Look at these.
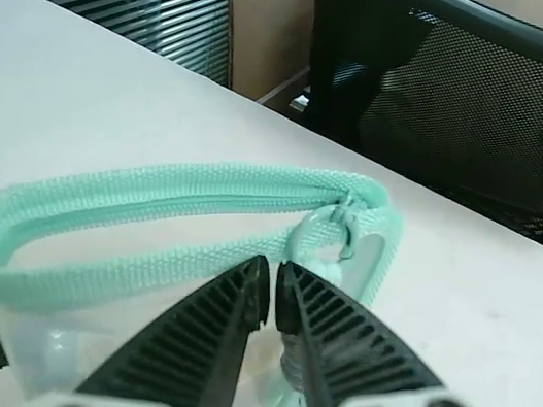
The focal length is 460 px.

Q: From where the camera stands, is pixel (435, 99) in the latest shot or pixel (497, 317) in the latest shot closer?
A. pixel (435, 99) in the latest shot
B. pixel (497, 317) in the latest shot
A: B. pixel (497, 317) in the latest shot
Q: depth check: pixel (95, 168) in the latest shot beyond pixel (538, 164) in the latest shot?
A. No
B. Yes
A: A. No
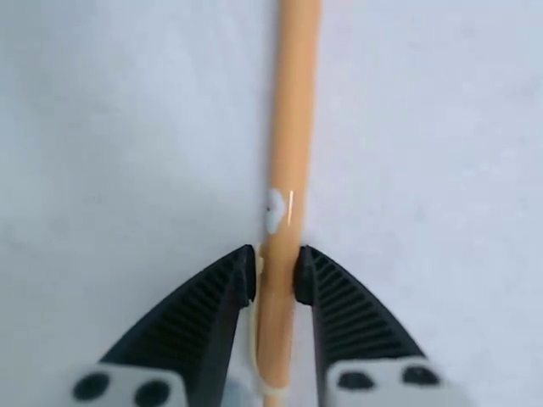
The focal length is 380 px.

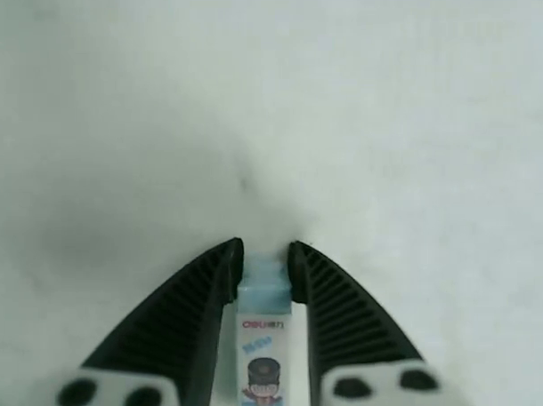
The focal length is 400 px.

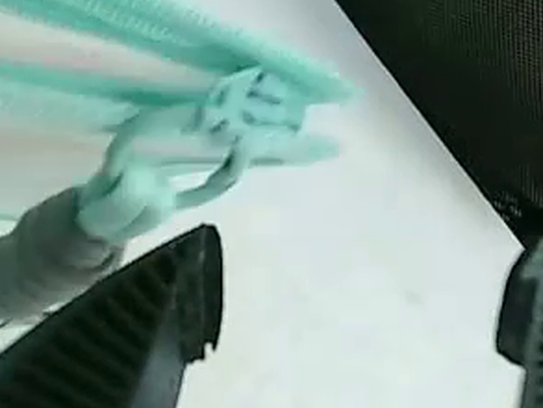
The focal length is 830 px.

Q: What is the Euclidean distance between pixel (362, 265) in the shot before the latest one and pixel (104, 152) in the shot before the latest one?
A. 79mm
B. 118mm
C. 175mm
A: B. 118mm
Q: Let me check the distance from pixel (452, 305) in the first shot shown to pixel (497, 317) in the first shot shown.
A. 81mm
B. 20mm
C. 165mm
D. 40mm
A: D. 40mm
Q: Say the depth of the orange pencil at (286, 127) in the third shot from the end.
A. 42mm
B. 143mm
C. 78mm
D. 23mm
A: B. 143mm
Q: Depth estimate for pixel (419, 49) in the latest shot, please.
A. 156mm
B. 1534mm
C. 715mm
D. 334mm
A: C. 715mm
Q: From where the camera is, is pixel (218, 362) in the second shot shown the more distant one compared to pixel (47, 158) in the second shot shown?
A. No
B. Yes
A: A. No
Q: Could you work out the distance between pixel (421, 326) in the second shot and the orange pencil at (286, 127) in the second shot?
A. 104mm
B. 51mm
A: A. 104mm
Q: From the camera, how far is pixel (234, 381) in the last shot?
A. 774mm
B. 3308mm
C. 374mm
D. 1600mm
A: C. 374mm
